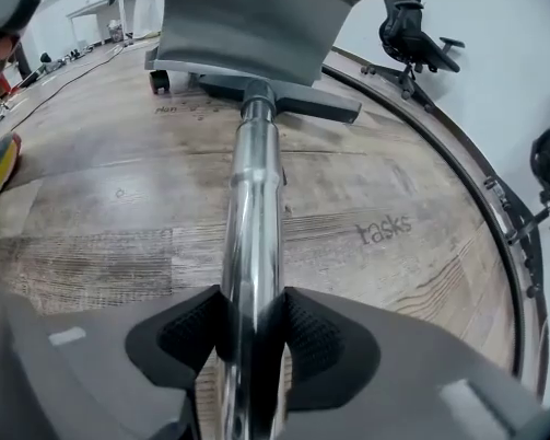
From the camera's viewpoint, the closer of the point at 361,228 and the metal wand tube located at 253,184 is the metal wand tube located at 253,184.
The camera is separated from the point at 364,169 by 23.5 cm.
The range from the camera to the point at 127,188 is 13.0 cm.
